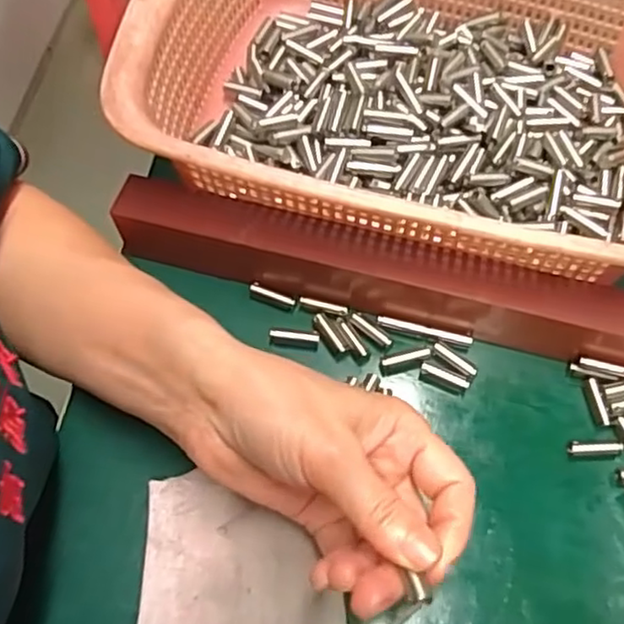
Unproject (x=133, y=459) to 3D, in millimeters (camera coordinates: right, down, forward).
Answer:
(-80, 68, 305)

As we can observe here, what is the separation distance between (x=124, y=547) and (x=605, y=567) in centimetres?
21.2

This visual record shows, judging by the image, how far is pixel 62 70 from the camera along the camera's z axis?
1.605 m

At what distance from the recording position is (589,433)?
12.01 inches

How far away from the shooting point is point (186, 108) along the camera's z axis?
37.3 centimetres

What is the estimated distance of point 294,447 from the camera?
228mm

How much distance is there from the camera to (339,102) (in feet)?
1.219

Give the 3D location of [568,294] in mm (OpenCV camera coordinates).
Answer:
(122, -8, 301)

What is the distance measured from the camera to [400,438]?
0.248 m

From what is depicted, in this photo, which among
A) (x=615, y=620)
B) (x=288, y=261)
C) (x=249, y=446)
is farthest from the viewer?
(x=288, y=261)

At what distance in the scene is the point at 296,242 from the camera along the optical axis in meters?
0.322

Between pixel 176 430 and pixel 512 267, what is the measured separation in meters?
0.172

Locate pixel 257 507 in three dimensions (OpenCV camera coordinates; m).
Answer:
(-0.024, 0.089, 0.294)

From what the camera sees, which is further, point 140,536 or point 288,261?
point 288,261

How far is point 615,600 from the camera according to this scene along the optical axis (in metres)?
0.269

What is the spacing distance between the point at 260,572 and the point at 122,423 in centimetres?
9.5

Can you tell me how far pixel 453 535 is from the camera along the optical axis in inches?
8.88

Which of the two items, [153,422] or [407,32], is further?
[407,32]

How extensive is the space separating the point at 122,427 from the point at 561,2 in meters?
0.351

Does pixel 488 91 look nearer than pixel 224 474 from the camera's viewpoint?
No

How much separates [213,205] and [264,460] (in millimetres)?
147

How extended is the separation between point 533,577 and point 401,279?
0.483ft

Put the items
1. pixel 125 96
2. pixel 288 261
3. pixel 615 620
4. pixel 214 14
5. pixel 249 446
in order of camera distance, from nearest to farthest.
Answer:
pixel 249 446, pixel 615 620, pixel 125 96, pixel 288 261, pixel 214 14
